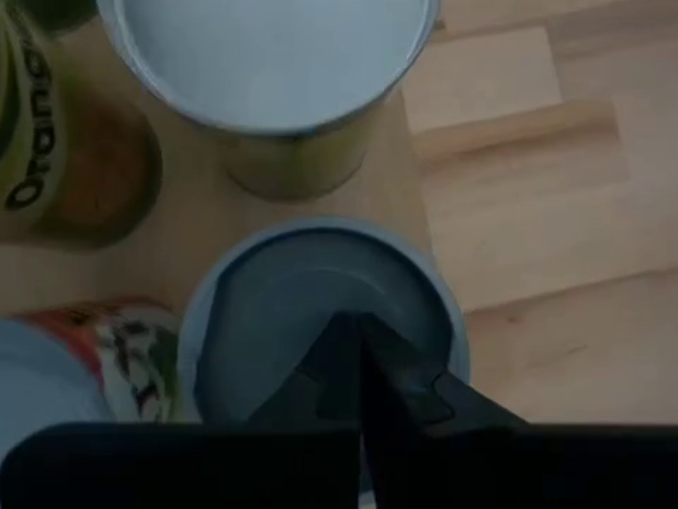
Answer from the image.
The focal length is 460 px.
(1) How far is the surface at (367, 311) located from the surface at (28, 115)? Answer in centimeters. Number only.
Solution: 8.9
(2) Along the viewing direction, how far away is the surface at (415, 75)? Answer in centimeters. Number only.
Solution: 23.6
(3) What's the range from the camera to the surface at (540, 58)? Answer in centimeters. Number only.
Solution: 24.0
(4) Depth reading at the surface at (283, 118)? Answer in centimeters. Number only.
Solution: 8.7
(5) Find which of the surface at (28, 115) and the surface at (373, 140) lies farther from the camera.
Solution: surface at (373, 140)
